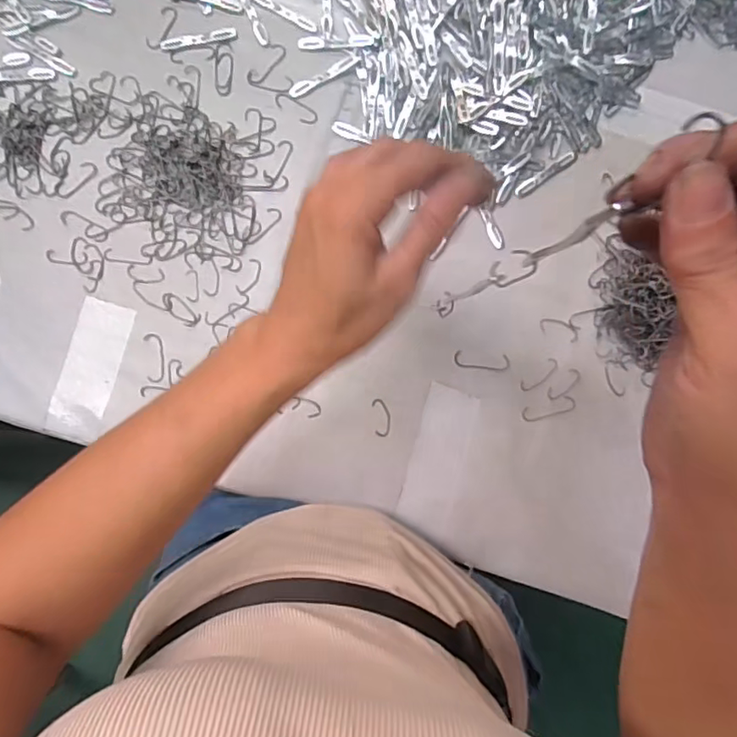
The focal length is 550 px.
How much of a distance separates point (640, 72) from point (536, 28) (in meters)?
0.11

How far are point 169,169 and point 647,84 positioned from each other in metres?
0.45

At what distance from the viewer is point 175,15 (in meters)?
0.51

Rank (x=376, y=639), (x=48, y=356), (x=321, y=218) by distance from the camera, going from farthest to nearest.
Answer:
(x=48, y=356) > (x=376, y=639) > (x=321, y=218)

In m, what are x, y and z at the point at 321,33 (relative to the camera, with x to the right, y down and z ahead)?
(-0.043, -0.309, 0.511)

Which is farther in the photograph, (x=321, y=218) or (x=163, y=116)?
(x=163, y=116)

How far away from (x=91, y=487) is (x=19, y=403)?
0.882 ft

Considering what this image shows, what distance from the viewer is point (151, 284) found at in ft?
1.59

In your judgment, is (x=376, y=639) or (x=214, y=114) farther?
(x=214, y=114)

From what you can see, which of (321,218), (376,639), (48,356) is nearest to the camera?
(321,218)

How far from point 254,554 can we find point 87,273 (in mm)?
288

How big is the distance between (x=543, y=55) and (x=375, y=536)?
447mm

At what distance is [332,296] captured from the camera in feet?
0.78

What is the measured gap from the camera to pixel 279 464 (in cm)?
47.3

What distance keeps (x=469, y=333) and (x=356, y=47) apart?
11.12 inches

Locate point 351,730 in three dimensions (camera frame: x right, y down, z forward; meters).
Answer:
(-0.006, 0.122, 0.186)

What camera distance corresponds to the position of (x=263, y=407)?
260 mm

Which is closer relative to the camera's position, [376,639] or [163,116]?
[376,639]

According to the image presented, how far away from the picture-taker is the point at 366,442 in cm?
47.9

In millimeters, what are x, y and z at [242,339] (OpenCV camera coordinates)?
(-61, -14, 267)

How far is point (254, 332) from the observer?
265 mm

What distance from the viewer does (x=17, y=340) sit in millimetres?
477

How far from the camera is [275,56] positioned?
0.51 metres
